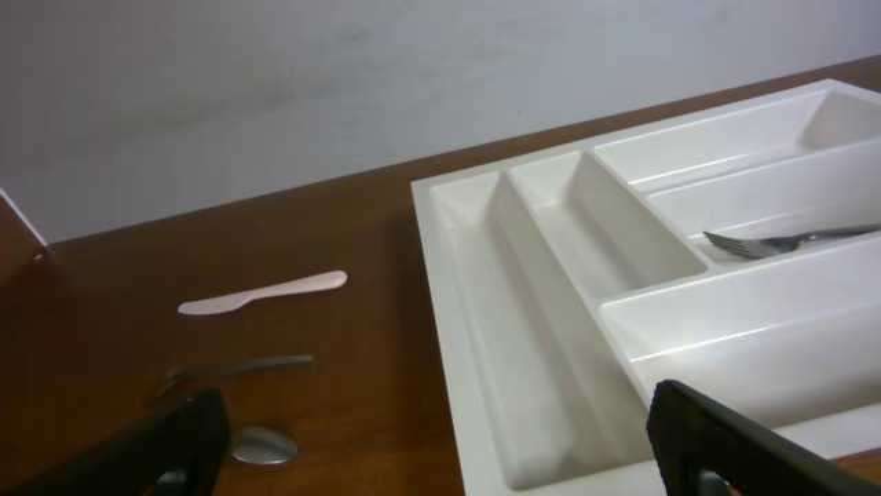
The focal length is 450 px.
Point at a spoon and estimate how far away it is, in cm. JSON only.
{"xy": [264, 447], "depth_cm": 28.0}
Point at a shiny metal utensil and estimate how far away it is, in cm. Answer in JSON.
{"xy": [750, 248], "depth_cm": 34.0}
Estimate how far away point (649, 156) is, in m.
0.439
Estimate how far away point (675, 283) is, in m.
0.268
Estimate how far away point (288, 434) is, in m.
0.292
